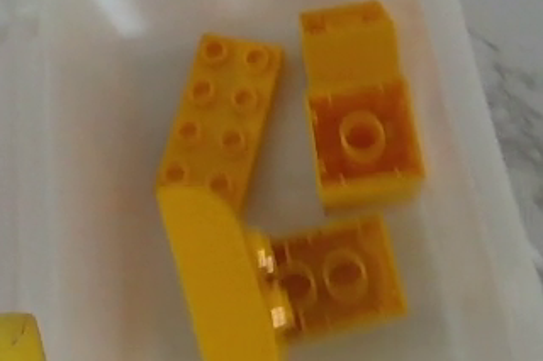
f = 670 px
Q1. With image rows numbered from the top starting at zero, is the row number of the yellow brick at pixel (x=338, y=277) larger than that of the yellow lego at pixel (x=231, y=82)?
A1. yes

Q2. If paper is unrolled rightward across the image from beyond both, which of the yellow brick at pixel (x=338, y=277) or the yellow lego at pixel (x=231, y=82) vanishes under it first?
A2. the yellow lego

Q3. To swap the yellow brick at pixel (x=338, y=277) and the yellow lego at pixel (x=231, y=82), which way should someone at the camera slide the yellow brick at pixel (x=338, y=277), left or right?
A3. left

